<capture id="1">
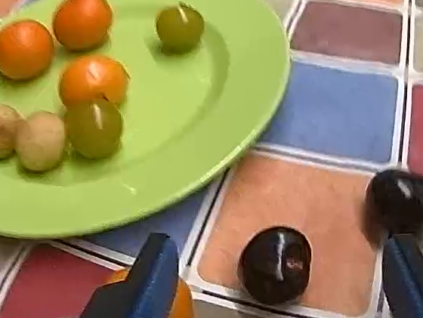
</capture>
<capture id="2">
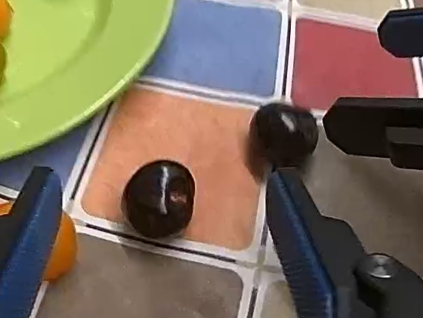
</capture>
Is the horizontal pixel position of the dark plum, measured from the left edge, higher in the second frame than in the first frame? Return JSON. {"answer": "no"}
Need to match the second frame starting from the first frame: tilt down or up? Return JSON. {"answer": "down"}
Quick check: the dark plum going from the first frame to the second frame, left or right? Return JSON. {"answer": "left"}
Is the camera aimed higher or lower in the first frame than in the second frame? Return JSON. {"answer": "higher"}
